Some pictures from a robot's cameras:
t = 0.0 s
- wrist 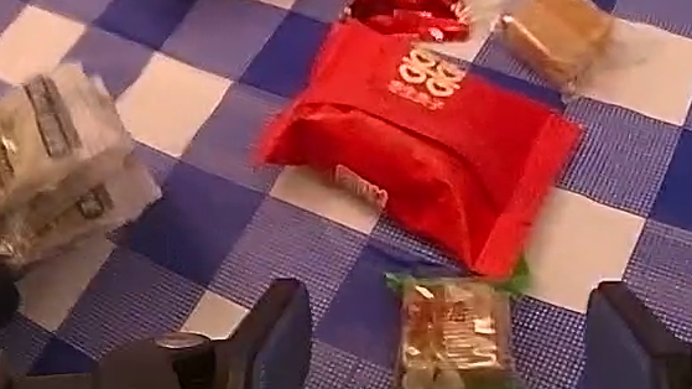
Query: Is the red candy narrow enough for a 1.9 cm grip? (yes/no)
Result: No
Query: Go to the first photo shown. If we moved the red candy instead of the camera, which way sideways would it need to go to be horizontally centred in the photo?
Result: left
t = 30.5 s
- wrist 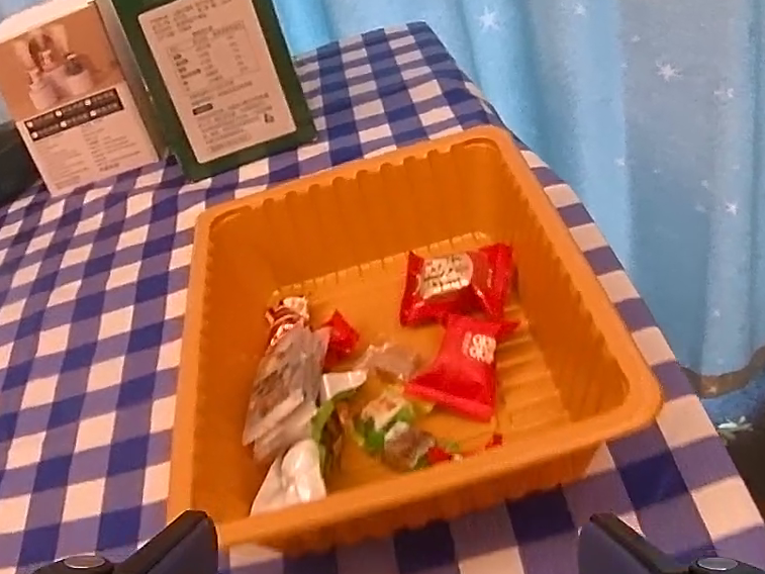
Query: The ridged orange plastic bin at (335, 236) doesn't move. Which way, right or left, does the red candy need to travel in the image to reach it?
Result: left
